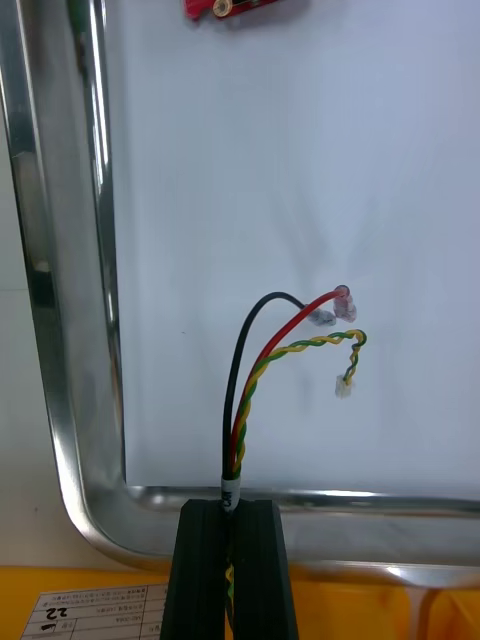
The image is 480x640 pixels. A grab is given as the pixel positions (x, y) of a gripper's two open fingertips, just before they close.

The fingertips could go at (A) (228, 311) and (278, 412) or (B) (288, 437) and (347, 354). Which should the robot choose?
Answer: A

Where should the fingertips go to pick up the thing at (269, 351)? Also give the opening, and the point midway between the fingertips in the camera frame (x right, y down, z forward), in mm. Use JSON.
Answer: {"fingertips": [[230, 399], [293, 316]], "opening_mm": 47, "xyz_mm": [13, 17, 172]}

